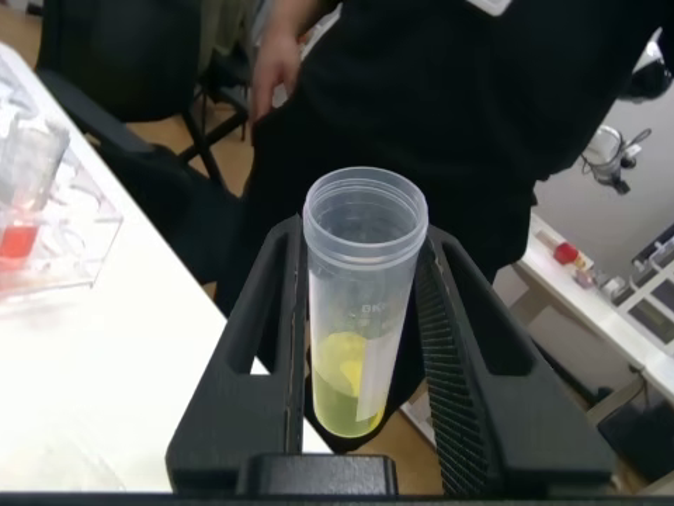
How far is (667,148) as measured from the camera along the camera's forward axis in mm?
2409

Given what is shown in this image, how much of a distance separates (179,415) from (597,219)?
281.7 cm

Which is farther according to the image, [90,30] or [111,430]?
[90,30]

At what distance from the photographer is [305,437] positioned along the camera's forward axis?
0.36 metres

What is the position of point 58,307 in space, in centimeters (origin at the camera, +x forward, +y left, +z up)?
(31.7, 19.9, -3.8)

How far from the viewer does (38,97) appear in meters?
0.52

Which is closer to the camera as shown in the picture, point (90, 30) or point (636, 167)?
point (90, 30)

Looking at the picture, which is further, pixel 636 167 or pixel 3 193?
pixel 636 167

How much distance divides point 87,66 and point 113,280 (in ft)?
2.06

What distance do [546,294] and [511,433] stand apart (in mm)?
1338

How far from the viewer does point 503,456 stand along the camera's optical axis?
0.07 meters

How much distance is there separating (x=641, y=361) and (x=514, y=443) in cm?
137.5

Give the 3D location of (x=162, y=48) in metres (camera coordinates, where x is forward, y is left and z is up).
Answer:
(0.977, 0.380, 0.443)

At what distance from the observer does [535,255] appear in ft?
4.81

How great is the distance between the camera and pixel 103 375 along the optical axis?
29.7 cm

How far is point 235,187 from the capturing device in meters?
2.35

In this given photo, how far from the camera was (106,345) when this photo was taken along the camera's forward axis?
1.039 feet

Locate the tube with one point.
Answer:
(361, 302)
